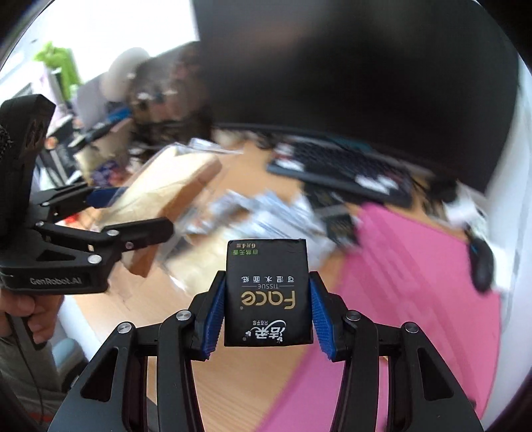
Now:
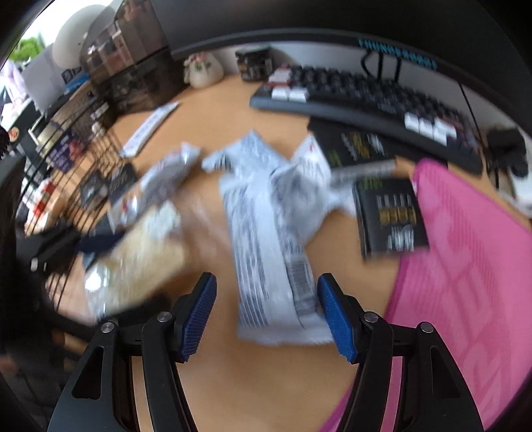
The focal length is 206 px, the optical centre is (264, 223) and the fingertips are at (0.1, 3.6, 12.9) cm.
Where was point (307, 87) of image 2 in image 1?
[304, 161]
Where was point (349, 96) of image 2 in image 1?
[328, 167]
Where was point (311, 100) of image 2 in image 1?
[307, 170]
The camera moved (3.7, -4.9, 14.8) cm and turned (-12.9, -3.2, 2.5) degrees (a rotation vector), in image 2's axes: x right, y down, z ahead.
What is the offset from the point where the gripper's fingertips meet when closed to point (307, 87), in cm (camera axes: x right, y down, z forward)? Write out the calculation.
In image 1: (304, 161)
Lens distortion: too large to triangulate
Depth by eye ≈ 21.3 cm
Right of the camera ≈ 5.3 cm
Down from the camera ≈ -17.1 cm
From the fingertips = (right, down, depth) − fingertips = (5.3, -17.1, 21.3) − (0.1, 3.6, 12.9) = (5.2, -20.7, 8.4) cm
Between the fingers? no
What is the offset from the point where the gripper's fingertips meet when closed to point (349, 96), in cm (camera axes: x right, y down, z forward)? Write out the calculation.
In image 1: (328, 167)
Lens distortion: too large to triangulate
Depth by eye ≈ 19.3 cm
Right of the camera ≈ 9.9 cm
Down from the camera ≈ -15.0 cm
From the fingertips = (right, down, depth) − fingertips = (9.9, -15.0, 19.3) − (0.1, 3.6, 12.9) = (9.8, -18.6, 6.4) cm
Between the fingers? no
